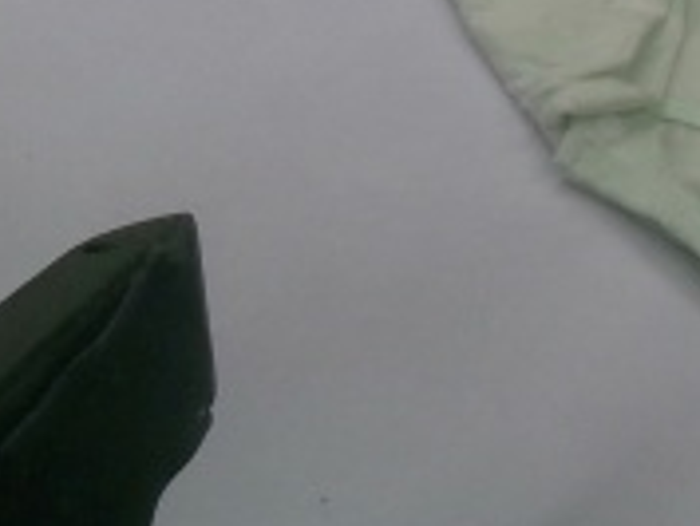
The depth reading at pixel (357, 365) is 188 millimetres.
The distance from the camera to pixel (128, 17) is 295 millimetres.
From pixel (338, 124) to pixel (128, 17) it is 95 millimetres.
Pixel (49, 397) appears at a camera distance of 70 millimetres.
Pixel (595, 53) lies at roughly 229 millimetres from the camera.
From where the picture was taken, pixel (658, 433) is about 167 millimetres away.
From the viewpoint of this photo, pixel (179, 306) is 88 millimetres away.
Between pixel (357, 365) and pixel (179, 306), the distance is 103 millimetres.
